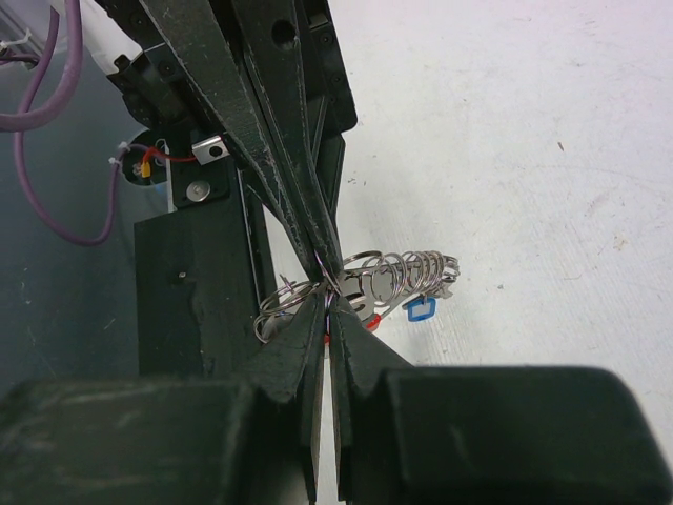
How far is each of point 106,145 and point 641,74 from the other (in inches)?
26.93

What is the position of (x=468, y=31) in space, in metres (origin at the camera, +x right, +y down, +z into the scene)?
(0.181, -0.296, 0.553)

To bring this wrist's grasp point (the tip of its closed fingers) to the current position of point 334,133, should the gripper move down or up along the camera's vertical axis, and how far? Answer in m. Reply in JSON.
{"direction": "up", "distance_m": 0.072}

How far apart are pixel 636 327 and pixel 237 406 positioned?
450 mm

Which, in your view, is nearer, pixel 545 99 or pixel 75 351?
pixel 75 351

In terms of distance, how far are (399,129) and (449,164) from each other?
7.8cm

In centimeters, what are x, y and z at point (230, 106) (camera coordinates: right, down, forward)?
(-3.5, -4.9, 13.9)

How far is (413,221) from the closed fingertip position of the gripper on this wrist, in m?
0.32

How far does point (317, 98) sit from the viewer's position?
173 millimetres

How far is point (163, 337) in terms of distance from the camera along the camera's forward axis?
44.0cm

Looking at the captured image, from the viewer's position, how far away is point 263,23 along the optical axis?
0.14 meters

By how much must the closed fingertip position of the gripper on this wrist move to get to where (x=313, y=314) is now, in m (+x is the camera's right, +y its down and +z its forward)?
(-0.003, 0.000, -0.028)

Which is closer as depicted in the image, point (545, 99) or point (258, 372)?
point (258, 372)

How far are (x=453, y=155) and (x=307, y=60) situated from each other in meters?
0.35

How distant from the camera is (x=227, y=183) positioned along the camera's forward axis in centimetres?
49.9

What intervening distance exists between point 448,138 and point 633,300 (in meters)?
0.25

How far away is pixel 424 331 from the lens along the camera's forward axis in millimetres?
404

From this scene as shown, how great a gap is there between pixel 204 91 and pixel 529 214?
0.39 meters

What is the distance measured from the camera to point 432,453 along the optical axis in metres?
0.03

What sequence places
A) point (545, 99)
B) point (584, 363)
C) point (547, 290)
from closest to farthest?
point (584, 363) < point (547, 290) < point (545, 99)

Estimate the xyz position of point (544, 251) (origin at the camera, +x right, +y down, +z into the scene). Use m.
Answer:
(0.213, 0.001, 0.419)

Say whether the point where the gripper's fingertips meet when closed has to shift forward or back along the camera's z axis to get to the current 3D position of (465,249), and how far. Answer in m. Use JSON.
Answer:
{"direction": "forward", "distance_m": 0.282}

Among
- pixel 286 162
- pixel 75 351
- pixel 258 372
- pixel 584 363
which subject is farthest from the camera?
pixel 75 351

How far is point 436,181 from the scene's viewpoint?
468mm

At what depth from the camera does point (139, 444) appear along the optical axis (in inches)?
1.20

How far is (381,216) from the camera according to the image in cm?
46.1

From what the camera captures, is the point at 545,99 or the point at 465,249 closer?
the point at 465,249
